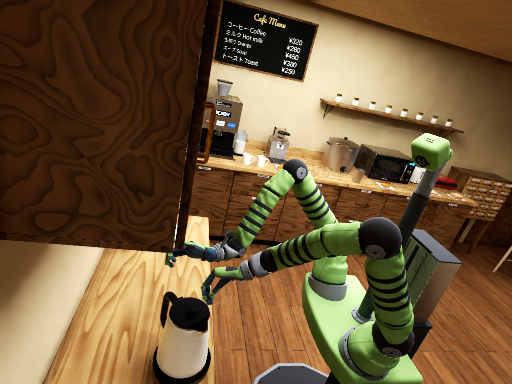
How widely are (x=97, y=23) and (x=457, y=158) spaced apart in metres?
4.430

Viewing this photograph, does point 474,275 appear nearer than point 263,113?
No

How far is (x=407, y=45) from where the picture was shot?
3170 mm

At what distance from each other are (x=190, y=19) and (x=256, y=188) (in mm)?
2496

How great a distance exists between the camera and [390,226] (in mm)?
718

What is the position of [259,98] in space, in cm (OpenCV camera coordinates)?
(3.6, -96.2, 316.4)

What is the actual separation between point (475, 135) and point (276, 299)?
3206mm

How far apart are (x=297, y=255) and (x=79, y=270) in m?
0.760

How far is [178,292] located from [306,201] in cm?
63.8

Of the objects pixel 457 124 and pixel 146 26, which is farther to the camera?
pixel 457 124

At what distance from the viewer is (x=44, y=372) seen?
0.863 meters

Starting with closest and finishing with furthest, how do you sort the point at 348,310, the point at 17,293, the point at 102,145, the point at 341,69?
the point at 102,145, the point at 17,293, the point at 348,310, the point at 341,69

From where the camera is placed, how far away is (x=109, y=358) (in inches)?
37.40

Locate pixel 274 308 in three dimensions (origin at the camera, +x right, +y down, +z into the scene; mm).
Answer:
(151, 950, 2510)

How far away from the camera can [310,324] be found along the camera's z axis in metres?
1.222

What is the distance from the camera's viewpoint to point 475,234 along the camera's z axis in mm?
4502

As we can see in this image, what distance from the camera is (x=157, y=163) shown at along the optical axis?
51.5cm

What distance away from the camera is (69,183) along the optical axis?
50.6cm

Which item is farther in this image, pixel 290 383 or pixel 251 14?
pixel 251 14

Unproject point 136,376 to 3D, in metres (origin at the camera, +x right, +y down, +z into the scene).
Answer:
(-0.357, 0.551, 0.919)

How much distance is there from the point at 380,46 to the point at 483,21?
3.585ft

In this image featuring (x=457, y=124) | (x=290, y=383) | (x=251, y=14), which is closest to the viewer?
(x=290, y=383)

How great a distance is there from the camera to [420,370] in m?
2.271
